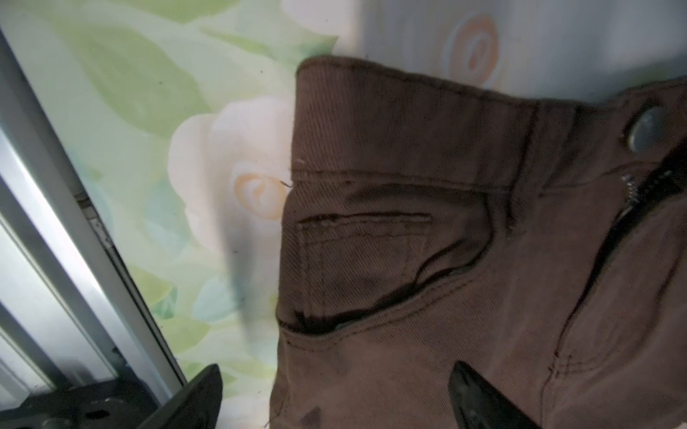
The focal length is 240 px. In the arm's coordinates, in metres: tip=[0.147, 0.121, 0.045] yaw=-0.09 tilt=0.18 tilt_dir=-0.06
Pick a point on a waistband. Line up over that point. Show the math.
Waistband: at (385, 124)
Where the gripper would land: (325, 323)
Offset right in the picture ≈ 0.025 m
Offset up in the picture ≈ 0.081 m
Picture right, in the arm's axes = (cos(yaw), sin(yaw)) = (cos(-0.09), sin(-0.09)) = (0.996, -0.090)
Picture up, in the arm's axes = (-sin(yaw), cos(yaw)) = (0.090, 0.996)
Move = offset right · picture right + offset up · picture up = 0.025 · (0.996, -0.090) + 0.081 · (0.090, 0.996) = (0.032, 0.078) m
New position = tip + move = (0.147, 0.121) + (0.032, 0.078) = (0.179, 0.199) m
Distance to move = √(0.032² + 0.078²) = 0.084 m
Lined up already (within 0.02 m)? 0.084 ≥ 0.02, so no
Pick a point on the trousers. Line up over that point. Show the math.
Trousers: at (485, 233)
Where the gripper would land: (325, 323)
Offset right in the picture ≈ 0.076 m
Offset up in the picture ≈ 0.035 m
Picture right, in the arm's axes = (cos(yaw), sin(yaw)) = (cos(-0.09), sin(-0.09)) = (0.996, -0.090)
Picture up, in the arm's axes = (-sin(yaw), cos(yaw)) = (0.090, 0.996)
Move = offset right · picture right + offset up · picture up = 0.076 · (0.996, -0.090) + 0.035 · (0.090, 0.996) = (0.079, 0.028) m
New position = tip + move = (0.147, 0.121) + (0.079, 0.028) = (0.226, 0.149) m
Distance to move = √(0.079² + 0.028²) = 0.084 m
Lined up already (within 0.02 m)? 0.084 ≥ 0.02, so no
